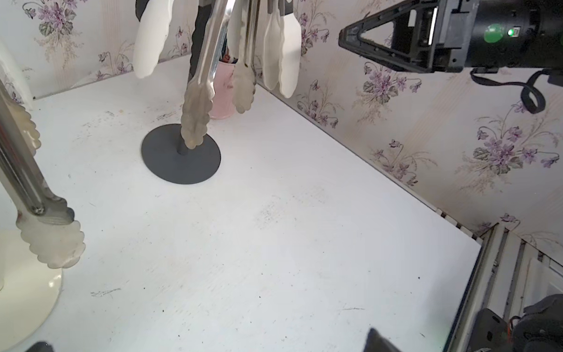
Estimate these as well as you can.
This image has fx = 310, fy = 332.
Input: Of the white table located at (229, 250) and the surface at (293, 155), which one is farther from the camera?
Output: the surface at (293, 155)
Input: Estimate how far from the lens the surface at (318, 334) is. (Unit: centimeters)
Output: roughly 41.3 centimeters
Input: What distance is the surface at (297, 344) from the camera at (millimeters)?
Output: roughly 394 millimeters
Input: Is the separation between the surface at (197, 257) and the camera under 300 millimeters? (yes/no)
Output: no
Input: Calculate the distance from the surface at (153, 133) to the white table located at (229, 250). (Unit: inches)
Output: roughly 9.7 inches
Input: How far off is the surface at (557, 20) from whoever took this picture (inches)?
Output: roughly 12.2 inches
